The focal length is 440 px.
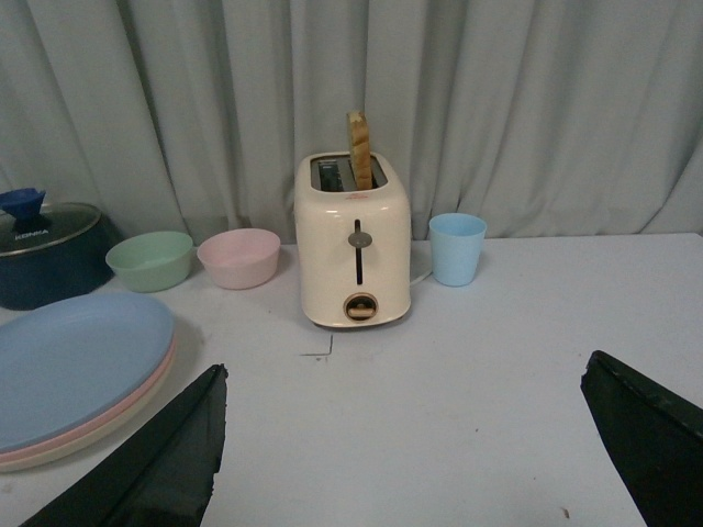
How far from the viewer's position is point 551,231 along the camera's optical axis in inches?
28.58

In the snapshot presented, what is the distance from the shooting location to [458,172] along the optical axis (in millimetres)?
653

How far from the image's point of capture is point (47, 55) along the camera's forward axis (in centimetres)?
54.0

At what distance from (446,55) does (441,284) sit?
1.010 feet

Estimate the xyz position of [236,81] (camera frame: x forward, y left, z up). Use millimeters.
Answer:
(565, 150, 243)

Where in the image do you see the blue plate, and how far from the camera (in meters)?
[73,363], 0.483 meters

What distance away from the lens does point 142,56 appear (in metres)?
0.563

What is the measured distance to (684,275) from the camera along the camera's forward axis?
0.623 metres

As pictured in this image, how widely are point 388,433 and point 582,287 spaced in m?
0.374

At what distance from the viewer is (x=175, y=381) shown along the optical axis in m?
0.467

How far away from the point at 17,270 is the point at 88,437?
0.998ft

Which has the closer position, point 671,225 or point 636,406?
point 636,406

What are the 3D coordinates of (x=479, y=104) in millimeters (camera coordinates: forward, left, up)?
(594, -174, 224)

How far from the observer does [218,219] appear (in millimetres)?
701

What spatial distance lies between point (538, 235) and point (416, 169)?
247 mm

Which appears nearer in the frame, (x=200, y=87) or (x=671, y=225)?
(x=200, y=87)

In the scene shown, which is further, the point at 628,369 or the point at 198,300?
the point at 198,300

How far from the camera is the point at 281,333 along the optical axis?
1.738ft
